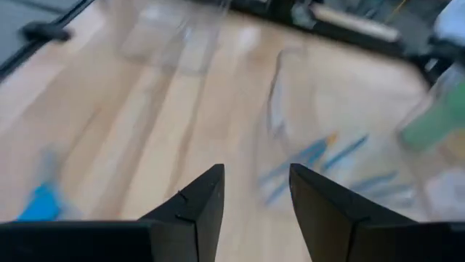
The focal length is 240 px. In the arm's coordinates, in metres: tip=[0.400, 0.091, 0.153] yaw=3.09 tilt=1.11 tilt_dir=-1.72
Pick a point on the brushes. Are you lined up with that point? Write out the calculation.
Brushes: pixel (317, 153)
Spot straight below the gripper: (211, 258)
Offset right in the image: about 0.138 m
Offset up in the image: about 0.140 m
Image right, in the arm's axes = (cos(yaw), sin(yaw)) = (cos(3.09), sin(3.09)) = (-0.999, 0.052)
Image up, in the arm's axes = (-sin(yaw), cos(yaw)) = (-0.052, -0.999)
Move = offset right * image right + offset up * image up = 0.138 * (-0.999, 0.052) + 0.140 * (-0.052, -0.999) = (-0.145, -0.133) m
Target = tip + move = (0.400, 0.091) + (-0.145, -0.133) = (0.255, -0.042) m
Length of the move = sqrt((-0.145)^2 + (-0.133)^2) = 0.197 m
Lined up (within 0.02 m)? 0.197 >= 0.02, so no
